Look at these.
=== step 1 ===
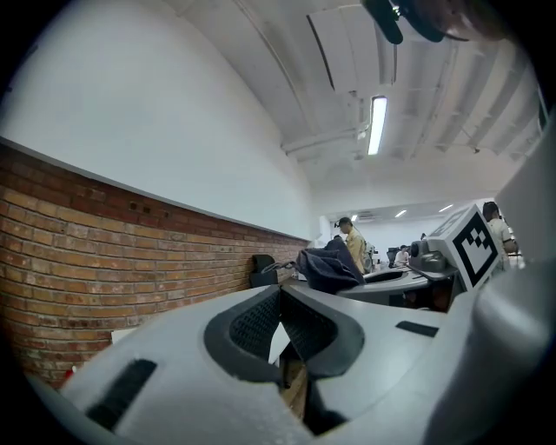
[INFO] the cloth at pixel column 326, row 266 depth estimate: 0.136m
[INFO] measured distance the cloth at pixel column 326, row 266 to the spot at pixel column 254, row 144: 1.452m
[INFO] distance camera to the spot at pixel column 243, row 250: 1.196m
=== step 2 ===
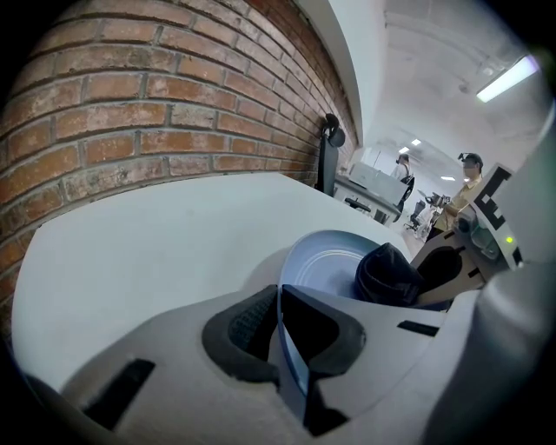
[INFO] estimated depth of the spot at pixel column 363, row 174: 1.242m
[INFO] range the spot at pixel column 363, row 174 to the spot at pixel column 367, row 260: 1.478m
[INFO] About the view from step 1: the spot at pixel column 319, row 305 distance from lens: 0.069m
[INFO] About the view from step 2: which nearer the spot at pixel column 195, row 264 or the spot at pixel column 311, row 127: The spot at pixel column 195, row 264
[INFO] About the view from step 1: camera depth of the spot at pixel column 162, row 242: 0.591m
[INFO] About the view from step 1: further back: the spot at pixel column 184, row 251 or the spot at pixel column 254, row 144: The spot at pixel column 254, row 144
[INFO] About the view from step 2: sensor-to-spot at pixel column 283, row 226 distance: 0.244m
